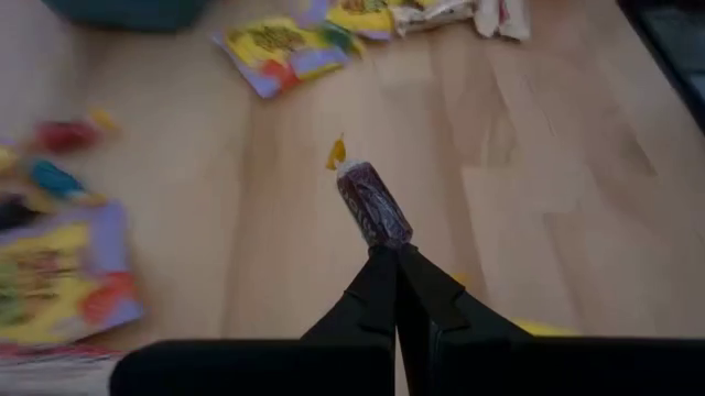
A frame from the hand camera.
Query: Using depth, how far is pixel (639,140) from pixel (599,330)? Give it in cm. A rough figure will do. Answer in JSON.
Result: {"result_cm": 16}
Query: How far from the camera would you say pixel (583,43) is? Give it in cm. A rough figure will do. Answer in JSON.
Result: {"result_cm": 31}
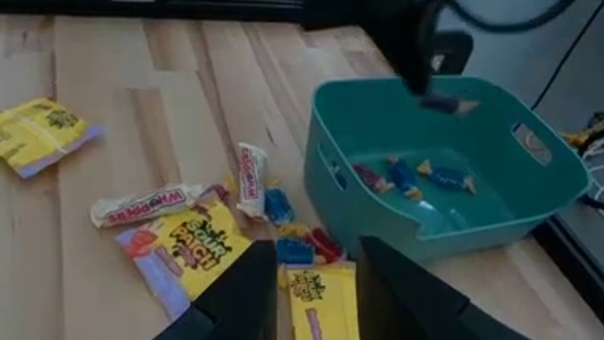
Query: Using depth, how far is pixel (469,0) from pixel (131,8)? Give it in cm. A rough figure will do. Answer in JSON.
Result: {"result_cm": 298}
Query: How far from the camera would you say pixel (147,226) is? Give it in cm. A rough figure will do. Answer in JSON.
Result: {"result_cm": 35}
